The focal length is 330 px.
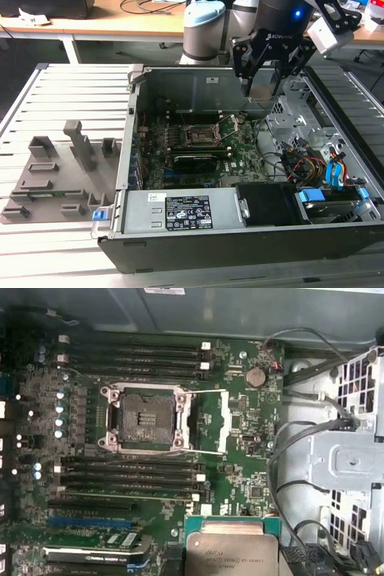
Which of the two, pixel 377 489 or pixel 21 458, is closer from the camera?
pixel 377 489

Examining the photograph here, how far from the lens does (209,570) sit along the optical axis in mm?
148

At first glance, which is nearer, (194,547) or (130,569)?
(194,547)

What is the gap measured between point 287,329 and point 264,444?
0.397 feet

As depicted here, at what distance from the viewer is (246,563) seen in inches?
5.75

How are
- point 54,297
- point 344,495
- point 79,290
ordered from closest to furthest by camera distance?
point 79,290 → point 54,297 → point 344,495

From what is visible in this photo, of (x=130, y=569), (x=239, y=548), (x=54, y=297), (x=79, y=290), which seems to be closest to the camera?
(x=239, y=548)

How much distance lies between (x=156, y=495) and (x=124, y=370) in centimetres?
14.0

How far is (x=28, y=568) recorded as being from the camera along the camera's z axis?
0.364 meters

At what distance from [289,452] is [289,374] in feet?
0.288

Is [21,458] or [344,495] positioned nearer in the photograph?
[344,495]

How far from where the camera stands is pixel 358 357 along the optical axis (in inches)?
11.95

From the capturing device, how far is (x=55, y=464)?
1.133ft

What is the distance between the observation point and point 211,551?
147mm

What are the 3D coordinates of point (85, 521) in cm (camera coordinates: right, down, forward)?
(-11.4, 9.6, 35.6)

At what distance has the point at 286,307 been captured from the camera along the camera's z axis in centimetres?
25.8

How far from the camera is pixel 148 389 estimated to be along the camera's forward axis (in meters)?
0.357

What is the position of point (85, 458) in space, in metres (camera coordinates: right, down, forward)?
(-0.114, 0.028, 0.358)

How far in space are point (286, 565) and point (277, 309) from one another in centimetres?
20.9

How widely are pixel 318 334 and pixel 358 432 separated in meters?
0.107

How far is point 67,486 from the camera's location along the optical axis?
0.354 meters

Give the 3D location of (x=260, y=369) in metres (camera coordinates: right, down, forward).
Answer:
(0.074, -0.068, 0.346)

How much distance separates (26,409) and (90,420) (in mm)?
71
